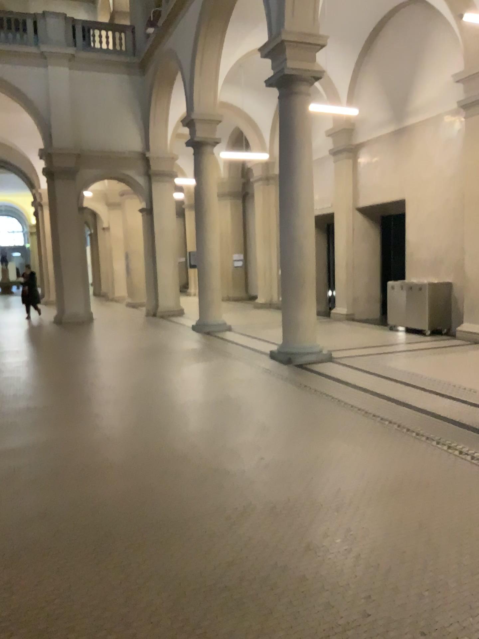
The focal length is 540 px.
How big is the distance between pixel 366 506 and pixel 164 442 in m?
1.96

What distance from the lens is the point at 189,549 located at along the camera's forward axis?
2.95m

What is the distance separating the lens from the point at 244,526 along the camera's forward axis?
3.18 meters

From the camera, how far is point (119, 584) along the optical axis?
8.71ft

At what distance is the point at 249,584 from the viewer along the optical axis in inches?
103

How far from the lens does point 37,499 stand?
143 inches

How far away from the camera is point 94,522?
330 cm

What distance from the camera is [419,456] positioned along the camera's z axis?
165 inches

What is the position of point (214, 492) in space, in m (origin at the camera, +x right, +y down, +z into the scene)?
(-0.16, 1.23, 3.67)

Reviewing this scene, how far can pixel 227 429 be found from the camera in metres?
4.98

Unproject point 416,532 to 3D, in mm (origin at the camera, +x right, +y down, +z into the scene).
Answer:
(1023, 1258, 3074)

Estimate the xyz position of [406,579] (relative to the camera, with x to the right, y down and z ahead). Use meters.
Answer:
(0.83, 1.31, 2.63)

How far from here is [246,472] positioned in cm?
400

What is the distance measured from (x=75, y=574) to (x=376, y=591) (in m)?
1.51
